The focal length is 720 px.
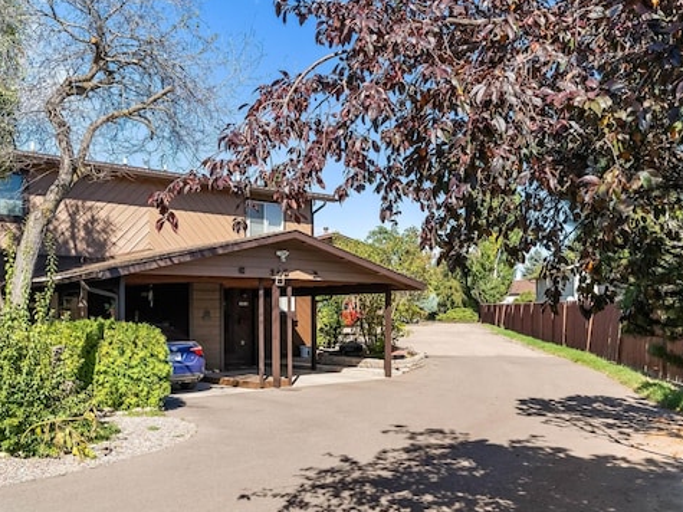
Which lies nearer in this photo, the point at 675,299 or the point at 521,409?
the point at 675,299

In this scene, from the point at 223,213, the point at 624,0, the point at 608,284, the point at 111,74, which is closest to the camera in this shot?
the point at 624,0

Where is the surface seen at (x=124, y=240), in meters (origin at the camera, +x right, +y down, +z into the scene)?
(-5.58, -0.39, 18.58)

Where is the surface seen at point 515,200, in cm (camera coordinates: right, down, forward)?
(108, -34, 452)

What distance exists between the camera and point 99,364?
38.2ft

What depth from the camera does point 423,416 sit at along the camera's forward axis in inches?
476

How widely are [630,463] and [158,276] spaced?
10.2m

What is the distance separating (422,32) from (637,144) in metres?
1.40

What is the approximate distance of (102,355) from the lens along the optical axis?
11.7 meters

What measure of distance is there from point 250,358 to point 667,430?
519 inches

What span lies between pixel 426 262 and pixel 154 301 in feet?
69.6

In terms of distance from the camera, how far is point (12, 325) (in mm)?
8555

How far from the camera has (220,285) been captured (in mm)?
20248

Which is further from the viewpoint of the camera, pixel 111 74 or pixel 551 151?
pixel 111 74

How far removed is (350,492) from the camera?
711 centimetres

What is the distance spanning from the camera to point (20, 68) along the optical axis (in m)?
11.4

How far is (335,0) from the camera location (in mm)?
4744

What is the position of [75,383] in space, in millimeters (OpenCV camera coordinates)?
(-3665, 1754, 9934)

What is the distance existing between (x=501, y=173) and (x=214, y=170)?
1.71 m

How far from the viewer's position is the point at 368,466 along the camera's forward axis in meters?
8.25

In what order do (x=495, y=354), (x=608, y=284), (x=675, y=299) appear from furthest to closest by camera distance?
(x=495, y=354)
(x=675, y=299)
(x=608, y=284)

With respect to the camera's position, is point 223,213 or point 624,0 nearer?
point 624,0

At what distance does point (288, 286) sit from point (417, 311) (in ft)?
34.1
